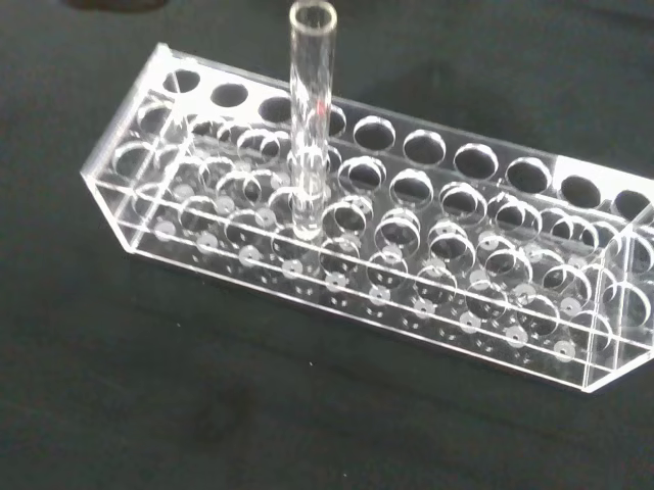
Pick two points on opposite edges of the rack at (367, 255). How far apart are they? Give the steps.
Actual size ≈ 10.5 cm
Edges: (351, 317), (410, 118)
Size in pixels = √((410 - 351)² + (317 - 118)²) = 208 px
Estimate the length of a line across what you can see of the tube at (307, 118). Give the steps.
Actual size ≈ 1.5 cm
Edges: (291, 118), (329, 118)
Size in pixels = 329 - 291 = 38 px
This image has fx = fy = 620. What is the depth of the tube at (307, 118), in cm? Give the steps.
Depth = focal length · actual size / size in pixels = 620 · 1.5 / 38 = 24.5 cm
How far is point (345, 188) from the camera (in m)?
0.288
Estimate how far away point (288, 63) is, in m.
0.396
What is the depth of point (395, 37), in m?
0.410
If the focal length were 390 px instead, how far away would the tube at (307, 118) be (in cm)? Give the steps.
Depth = focal length · actual size / size in pixels = 390 · 1.5 / 38 = 15.4 cm
